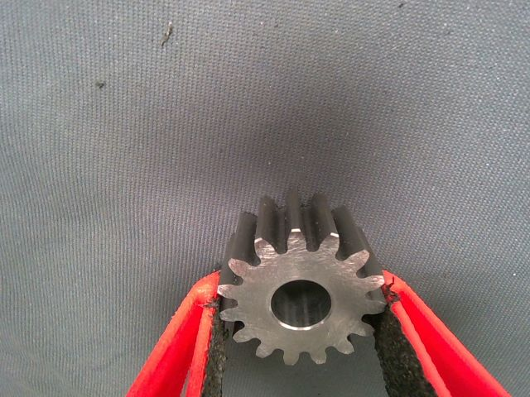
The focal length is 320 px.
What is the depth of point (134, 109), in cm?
8.6
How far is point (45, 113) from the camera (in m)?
0.088
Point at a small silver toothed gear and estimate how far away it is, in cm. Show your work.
Location: (286, 246)
Edges: (221, 280), (381, 275)
Apparent size = √((381 - 221)² + (280 - 275)²) = 160 px
Actual size ≈ 3.8 cm
Depth = focal length · actual size / apparent size = 320 · 3.8 / 160 = 7.6 cm
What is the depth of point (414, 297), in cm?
7.8
